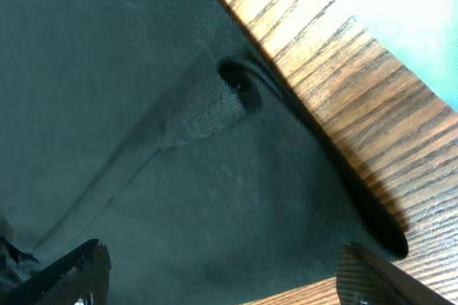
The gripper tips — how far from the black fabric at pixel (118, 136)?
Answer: It's 139 mm.
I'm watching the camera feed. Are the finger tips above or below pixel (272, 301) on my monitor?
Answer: In the frame, the finger tips are above pixel (272, 301).
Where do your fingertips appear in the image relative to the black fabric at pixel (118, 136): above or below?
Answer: In the image, the fingertips are below the black fabric at pixel (118, 136).
